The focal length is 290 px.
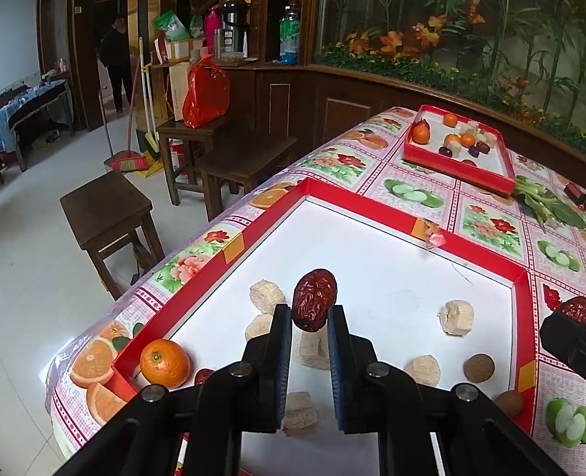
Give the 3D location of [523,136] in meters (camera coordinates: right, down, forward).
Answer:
(0.870, -0.390, 0.807)

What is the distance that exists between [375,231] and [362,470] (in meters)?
0.194

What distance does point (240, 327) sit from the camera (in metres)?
0.177

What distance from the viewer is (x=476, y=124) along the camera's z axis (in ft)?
1.500

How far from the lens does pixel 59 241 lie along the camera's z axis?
3.778 ft

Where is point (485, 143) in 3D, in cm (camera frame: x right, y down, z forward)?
(35.5, -17.7, 43.6)

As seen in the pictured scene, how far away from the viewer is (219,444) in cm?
4.9

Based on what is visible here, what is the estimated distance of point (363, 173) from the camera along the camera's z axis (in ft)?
1.117

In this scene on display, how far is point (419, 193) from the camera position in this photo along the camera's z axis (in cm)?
32.1

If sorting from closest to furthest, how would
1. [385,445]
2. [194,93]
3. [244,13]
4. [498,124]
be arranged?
[385,445]
[498,124]
[194,93]
[244,13]

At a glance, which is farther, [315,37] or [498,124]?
[315,37]

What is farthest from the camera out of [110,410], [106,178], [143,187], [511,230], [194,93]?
[143,187]

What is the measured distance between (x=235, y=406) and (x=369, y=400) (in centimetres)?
3.5

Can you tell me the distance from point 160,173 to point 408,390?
6.018 ft

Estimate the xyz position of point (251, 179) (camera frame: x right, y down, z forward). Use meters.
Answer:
(-0.130, -0.180, 0.891)

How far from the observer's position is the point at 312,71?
107.7 centimetres

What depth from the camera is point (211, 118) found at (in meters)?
1.137

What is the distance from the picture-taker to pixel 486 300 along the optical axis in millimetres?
200

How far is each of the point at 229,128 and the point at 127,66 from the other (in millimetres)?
2439

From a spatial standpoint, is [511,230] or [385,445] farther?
[511,230]

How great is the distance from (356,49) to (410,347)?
1.210 meters

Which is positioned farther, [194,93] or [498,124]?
[194,93]

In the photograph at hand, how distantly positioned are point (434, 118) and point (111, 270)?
1.220 metres
